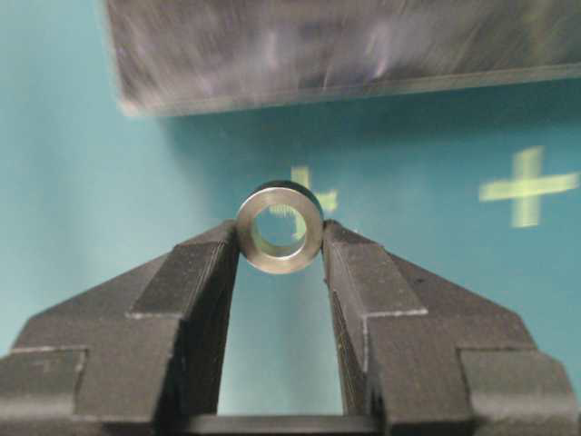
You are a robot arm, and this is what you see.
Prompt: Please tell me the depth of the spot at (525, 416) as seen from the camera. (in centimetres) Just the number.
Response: 7.6

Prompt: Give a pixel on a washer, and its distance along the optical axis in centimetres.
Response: (280, 227), 20.8 cm

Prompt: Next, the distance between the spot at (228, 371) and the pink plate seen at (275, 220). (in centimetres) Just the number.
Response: Not in the image.

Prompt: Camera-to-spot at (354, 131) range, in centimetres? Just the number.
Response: 19.6

